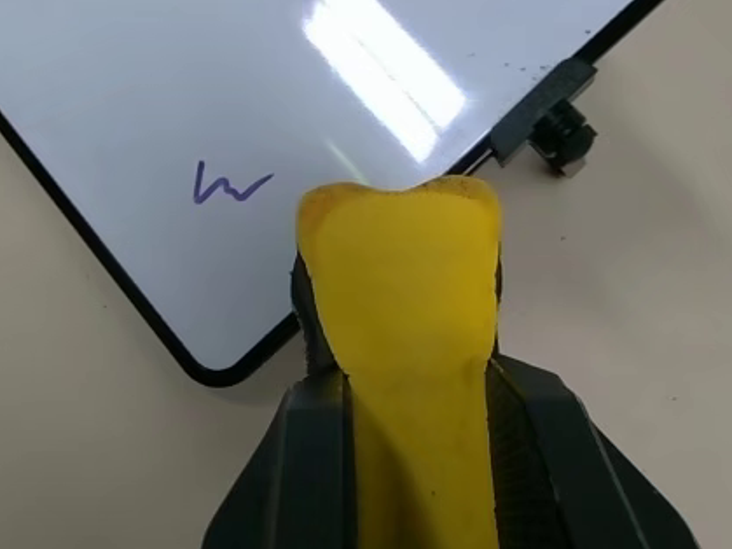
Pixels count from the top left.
whether pixel x=428, y=326 is farther from the viewer than pixel x=149, y=30
Reply YES or NO.
Answer:
NO.
Please report the distance between the lens and pixel x=161, y=201.
Answer:
Roughly 21.6 cm.
For pixel x=44, y=198 and pixel x=495, y=383, whose distance to the camera is larger?
Answer:
Pixel x=44, y=198.
Say how much deeper pixel x=600, y=28 sits than pixel x=359, y=299.
Answer:
Roughly 9.9 cm.
